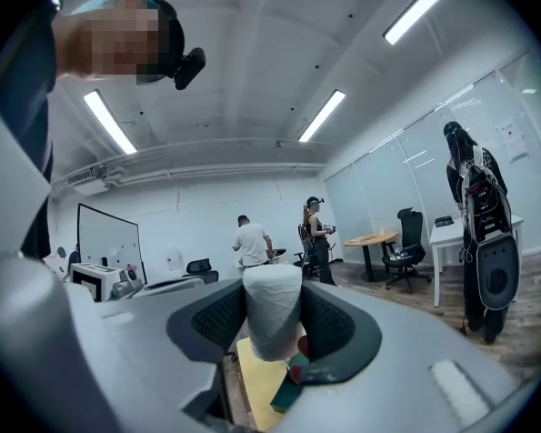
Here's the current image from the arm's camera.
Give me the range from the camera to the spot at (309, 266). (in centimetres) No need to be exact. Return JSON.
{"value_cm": 264}

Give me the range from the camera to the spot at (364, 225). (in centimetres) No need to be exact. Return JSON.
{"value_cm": 252}

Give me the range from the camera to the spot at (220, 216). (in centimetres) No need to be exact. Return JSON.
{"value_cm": 275}

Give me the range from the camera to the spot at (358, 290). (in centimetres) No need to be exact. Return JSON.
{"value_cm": 170}

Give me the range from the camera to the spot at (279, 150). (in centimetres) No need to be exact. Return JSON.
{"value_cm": 332}

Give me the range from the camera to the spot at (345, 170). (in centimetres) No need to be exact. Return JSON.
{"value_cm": 273}

